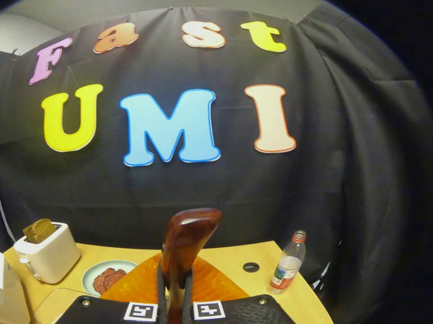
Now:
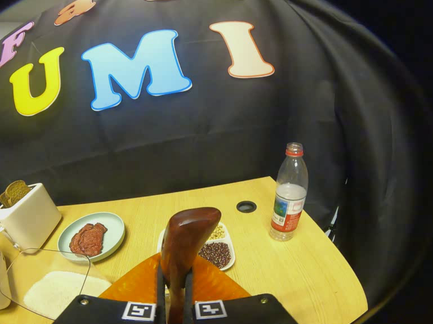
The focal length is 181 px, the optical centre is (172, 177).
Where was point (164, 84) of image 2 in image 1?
[195, 151]
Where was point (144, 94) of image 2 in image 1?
[176, 159]
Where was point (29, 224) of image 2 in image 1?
[52, 260]
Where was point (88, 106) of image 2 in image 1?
[120, 159]
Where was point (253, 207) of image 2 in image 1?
[256, 267]
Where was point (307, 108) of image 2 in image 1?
[316, 179]
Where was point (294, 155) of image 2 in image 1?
[298, 241]
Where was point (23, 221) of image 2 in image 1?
[48, 257]
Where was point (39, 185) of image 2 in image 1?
[65, 226]
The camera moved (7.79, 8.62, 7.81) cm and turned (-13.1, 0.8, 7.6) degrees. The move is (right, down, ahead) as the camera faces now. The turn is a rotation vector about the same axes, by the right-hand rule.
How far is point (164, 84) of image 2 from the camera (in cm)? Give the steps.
In image 1: (195, 151)
Lens distortion: too large to triangulate
Depth by eye ≈ 51.9 cm
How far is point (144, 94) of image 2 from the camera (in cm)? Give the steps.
In image 1: (176, 159)
Lens distortion: too large to triangulate
Depth by eye ≈ 53.6 cm
